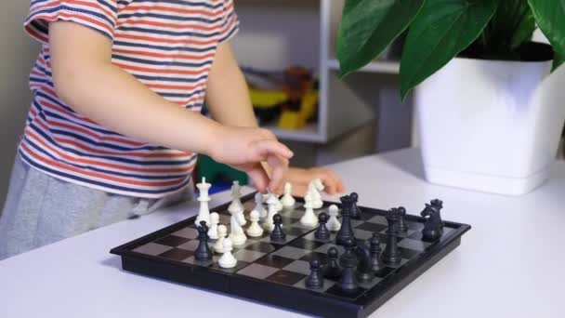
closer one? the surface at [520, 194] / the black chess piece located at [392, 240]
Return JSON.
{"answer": "black chess piece located at [392, 240]"}
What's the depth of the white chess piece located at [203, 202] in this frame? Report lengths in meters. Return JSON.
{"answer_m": 1.117}
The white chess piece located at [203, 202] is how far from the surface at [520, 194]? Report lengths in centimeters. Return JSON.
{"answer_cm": 40.0}
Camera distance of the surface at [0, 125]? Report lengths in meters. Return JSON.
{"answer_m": 1.472}
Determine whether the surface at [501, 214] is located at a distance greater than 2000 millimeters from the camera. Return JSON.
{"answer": false}
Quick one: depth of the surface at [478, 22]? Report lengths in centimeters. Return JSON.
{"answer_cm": 117.8}
